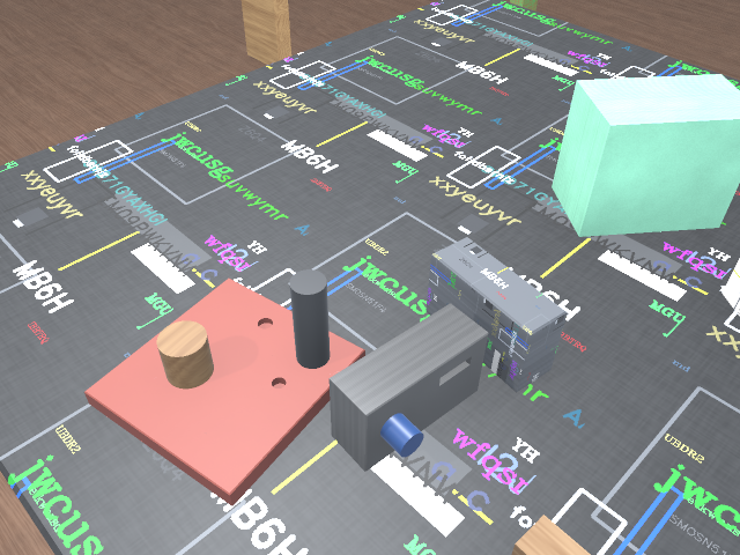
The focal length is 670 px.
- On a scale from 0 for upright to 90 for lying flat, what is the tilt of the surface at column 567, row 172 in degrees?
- 0°
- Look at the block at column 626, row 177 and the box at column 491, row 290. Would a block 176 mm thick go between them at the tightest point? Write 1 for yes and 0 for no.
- 0
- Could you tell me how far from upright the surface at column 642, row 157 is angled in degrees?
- 0°
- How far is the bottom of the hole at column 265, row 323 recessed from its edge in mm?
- 3 mm
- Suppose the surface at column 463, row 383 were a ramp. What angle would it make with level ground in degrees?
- 90°
